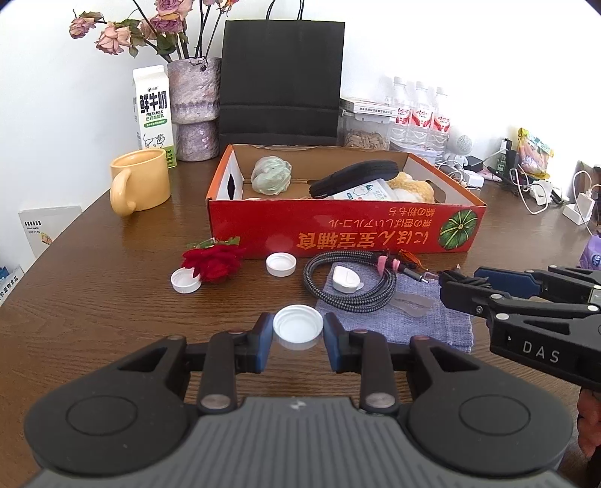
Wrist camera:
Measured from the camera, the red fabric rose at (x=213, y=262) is 23.8cm away.
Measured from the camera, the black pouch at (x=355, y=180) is 32.4cm away.
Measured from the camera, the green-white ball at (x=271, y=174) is 41.3cm away.
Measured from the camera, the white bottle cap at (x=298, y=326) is 14.0cm away.
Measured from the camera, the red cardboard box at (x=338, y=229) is 28.3cm away.
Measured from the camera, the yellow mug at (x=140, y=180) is 35.5cm away.
